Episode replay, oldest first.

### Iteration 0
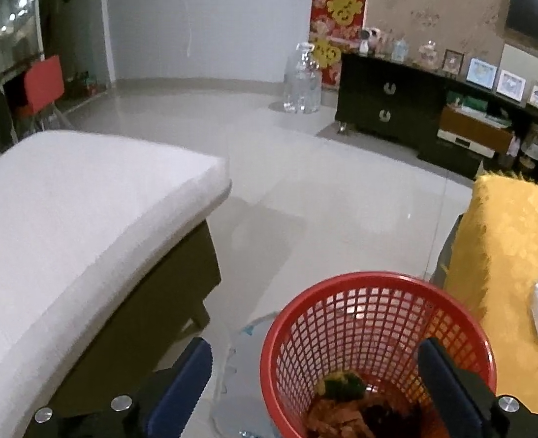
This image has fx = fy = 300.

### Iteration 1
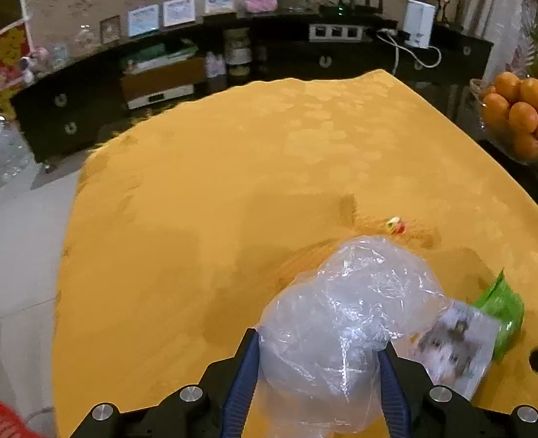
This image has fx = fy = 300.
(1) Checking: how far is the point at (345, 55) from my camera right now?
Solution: Estimated at 45.2 inches.
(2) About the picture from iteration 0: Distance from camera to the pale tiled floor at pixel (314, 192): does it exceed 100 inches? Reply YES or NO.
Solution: NO
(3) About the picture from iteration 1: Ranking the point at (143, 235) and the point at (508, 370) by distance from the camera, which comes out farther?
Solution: The point at (143, 235) is deeper.
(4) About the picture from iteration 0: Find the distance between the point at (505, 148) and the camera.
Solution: Its depth is about 42.3 inches.
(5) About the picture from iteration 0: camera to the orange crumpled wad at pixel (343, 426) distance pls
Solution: Around 10.3 inches.
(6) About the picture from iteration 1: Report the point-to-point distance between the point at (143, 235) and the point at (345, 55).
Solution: approx 47.4 inches
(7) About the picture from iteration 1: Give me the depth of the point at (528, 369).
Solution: It's 6.1 inches away.
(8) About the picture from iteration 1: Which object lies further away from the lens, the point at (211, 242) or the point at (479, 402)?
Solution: That's the point at (211, 242).
